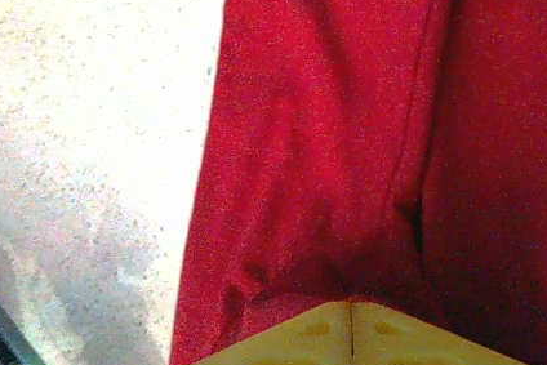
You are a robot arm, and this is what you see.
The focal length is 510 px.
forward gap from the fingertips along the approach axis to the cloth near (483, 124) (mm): 88
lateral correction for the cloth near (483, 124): right
